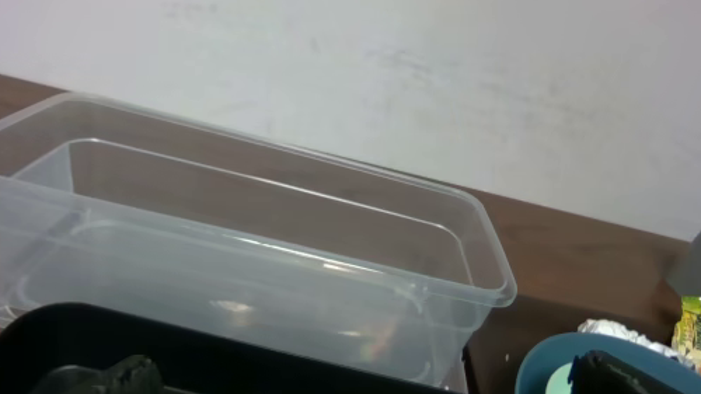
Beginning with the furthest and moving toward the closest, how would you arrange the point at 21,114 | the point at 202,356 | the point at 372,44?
the point at 372,44 > the point at 21,114 > the point at 202,356

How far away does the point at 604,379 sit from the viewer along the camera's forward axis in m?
0.08

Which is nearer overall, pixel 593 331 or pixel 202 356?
pixel 202 356

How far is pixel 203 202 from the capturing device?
0.38 metres

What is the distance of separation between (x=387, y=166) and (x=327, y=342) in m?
0.38

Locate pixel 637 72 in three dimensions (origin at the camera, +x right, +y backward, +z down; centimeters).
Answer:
(35.8, -56.0, -15.6)

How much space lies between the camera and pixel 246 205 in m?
0.38

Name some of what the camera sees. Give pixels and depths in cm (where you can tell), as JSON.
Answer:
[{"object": "blue dish", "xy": [540, 382], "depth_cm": 27.7}, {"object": "black tray", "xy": [234, 383], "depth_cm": 25.9}, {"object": "clear tub", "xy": [234, 244]}]

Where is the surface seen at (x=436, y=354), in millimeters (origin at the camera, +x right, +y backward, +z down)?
(54, -279, 98)

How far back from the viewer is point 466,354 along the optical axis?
343 mm

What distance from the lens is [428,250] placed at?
0.38 m

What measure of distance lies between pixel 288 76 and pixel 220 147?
0.25 meters

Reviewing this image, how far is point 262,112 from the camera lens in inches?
23.47

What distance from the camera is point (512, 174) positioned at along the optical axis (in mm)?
628

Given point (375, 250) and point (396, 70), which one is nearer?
point (375, 250)

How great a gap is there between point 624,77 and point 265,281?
53.7 centimetres

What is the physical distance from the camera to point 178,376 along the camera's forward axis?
0.26 meters

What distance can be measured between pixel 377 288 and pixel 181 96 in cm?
44.6
